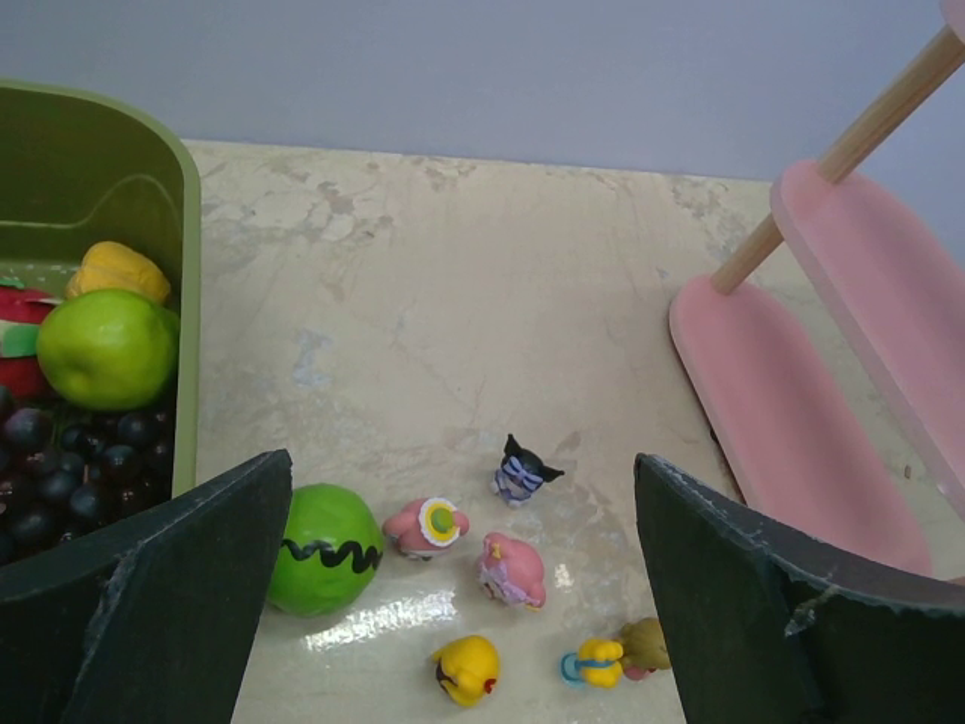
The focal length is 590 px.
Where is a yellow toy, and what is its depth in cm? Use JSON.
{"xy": [468, 662], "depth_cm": 35.7}
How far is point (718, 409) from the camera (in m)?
0.572
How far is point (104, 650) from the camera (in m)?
0.076
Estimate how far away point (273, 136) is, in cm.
60.9
